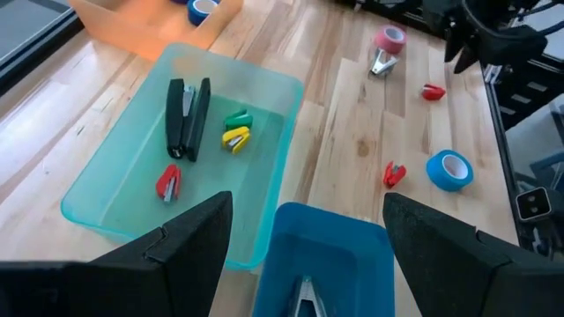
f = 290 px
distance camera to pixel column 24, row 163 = 32.2 centimetres
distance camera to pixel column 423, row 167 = 45.1 centimetres
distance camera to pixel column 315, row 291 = 30.6 centimetres
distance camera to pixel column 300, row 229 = 33.8 centimetres
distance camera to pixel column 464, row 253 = 6.6 centimetres
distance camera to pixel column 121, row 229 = 30.8 centimetres
